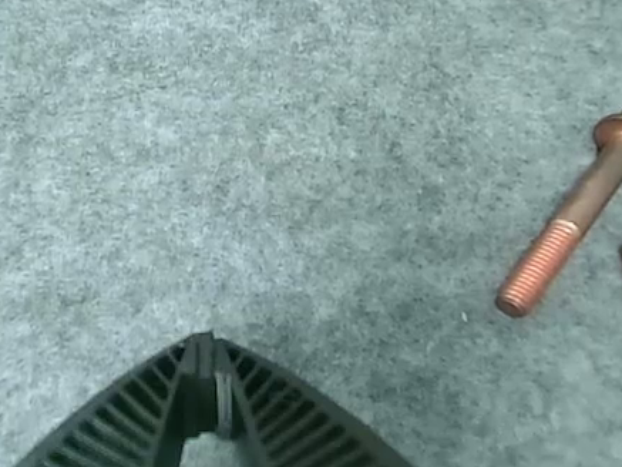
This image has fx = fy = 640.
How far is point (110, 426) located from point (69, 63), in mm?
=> 143 millimetres
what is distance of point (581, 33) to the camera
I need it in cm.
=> 23.2 centimetres
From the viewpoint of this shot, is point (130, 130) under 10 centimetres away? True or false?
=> false
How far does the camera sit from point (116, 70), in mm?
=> 203 millimetres
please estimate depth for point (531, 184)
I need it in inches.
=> 8.0 inches
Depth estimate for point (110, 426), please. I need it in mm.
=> 98 millimetres
